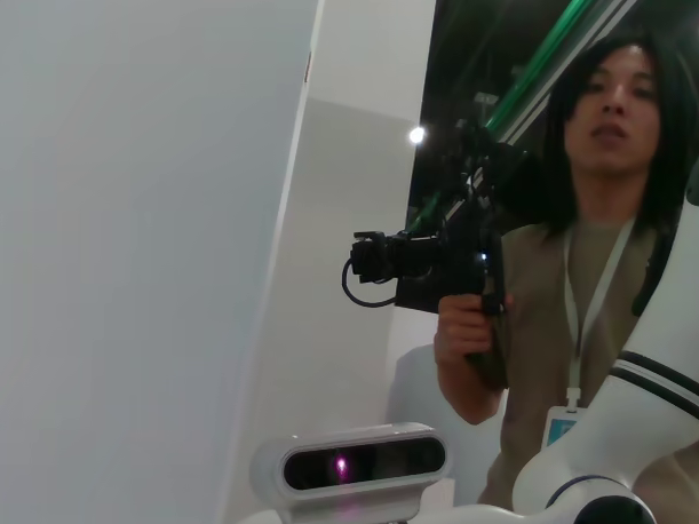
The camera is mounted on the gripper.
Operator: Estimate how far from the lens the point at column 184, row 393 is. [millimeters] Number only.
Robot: 722
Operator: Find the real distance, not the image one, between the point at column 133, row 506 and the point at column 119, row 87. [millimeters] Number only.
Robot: 452
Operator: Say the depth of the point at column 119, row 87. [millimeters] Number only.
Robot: 792
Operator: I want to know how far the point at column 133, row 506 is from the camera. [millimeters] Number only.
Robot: 685
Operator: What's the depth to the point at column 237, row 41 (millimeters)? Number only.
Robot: 843
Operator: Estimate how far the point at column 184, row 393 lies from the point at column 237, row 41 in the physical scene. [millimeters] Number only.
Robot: 420
